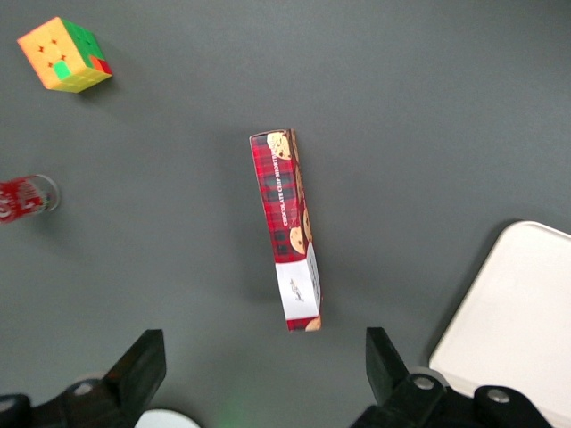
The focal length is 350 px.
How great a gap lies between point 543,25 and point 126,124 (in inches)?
20.49

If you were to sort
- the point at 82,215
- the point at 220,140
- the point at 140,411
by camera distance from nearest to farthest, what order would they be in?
1. the point at 140,411
2. the point at 220,140
3. the point at 82,215

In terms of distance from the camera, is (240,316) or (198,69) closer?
(198,69)

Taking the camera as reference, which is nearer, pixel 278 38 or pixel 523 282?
pixel 278 38

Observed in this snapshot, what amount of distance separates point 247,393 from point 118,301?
9.69 inches

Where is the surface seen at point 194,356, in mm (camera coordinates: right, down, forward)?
(-145, 213, 534)

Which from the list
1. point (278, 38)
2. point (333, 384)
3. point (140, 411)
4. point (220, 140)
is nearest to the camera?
point (140, 411)

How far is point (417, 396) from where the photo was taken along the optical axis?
97mm

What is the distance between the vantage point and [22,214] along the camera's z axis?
427 millimetres

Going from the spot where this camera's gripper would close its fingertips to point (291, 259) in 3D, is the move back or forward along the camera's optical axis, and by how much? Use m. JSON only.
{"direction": "forward", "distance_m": 0.232}

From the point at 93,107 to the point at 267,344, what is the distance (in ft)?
1.347

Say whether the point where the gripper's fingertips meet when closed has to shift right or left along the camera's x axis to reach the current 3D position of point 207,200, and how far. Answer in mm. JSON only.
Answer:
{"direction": "left", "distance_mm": 98}

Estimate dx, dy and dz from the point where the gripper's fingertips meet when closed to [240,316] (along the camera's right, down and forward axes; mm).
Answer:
(-59, 93, 350)

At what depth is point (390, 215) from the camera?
0.462m

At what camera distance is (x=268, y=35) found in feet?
1.371

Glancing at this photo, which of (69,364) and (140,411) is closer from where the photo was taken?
(140,411)

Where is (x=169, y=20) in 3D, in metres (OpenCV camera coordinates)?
(-0.146, -0.242, 0.421)

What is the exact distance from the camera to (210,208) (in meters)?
0.475

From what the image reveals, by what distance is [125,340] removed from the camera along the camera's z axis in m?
0.535

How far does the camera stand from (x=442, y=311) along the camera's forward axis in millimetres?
491

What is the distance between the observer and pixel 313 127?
0.441 m

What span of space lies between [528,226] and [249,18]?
0.444 meters

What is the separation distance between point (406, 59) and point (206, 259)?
36.8cm

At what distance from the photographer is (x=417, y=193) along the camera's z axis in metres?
0.453

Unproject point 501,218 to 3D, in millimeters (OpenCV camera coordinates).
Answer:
(282, 0, 454)

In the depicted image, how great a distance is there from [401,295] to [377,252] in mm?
73

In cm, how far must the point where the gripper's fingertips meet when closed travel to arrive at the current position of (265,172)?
23.4
